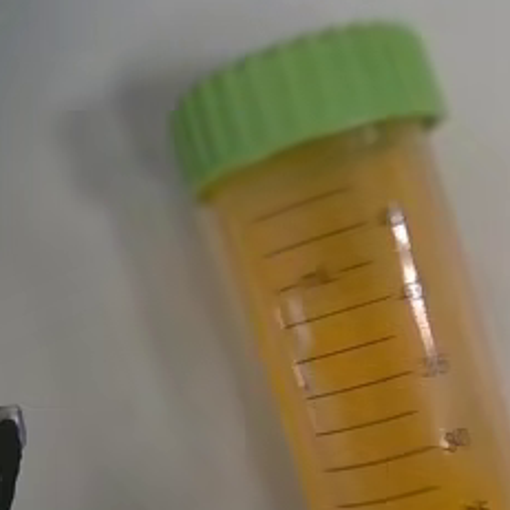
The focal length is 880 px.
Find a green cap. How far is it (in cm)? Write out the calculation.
Position in the image: (325, 82)
Endpoints: (175, 140), (427, 60)
Size in the image = sqrt((427 - 175)**2 + (140 - 60)**2) = 264 px
True size ~ 3.5 cm
Depth = focal length * true size / size in the image = 880 * 3.5 / 264 = 11.7 cm
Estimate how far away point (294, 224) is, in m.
0.115
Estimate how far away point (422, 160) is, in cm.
11.6
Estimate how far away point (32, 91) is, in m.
0.138
